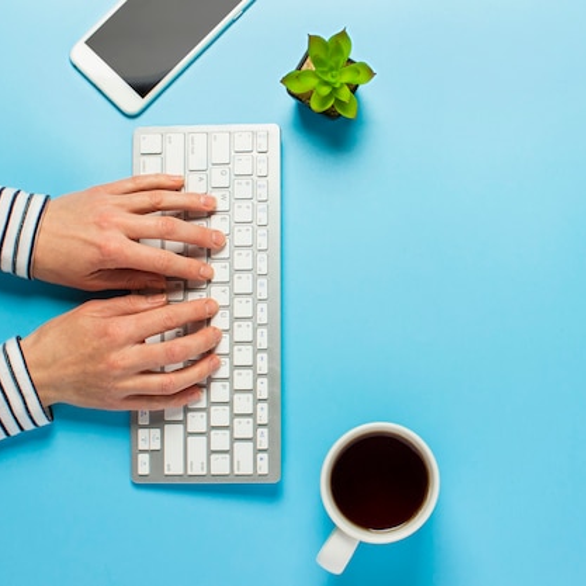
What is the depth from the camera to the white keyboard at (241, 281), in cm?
73.5
